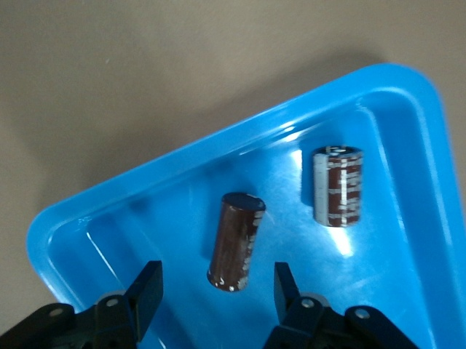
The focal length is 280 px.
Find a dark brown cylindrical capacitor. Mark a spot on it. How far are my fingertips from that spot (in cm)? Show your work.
Where the fingertips would meet: at (217, 284), depth ≈ 16.4 cm
Dark brown cylindrical capacitor: at (243, 210), depth ≈ 16.9 cm
Forward = object depth - fingertip depth = 16.9 - 16.4 = 0.5 cm
Right of the fingertips ≈ 1.5 cm
Down from the fingertips ≈ -4.3 cm
Distance = √(forward² + right² + down²) = √(0.5² + 1.5² + (-4.3)²) = 4.6 cm
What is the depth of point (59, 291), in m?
0.183
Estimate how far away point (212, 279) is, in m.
0.189
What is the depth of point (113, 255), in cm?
20.8
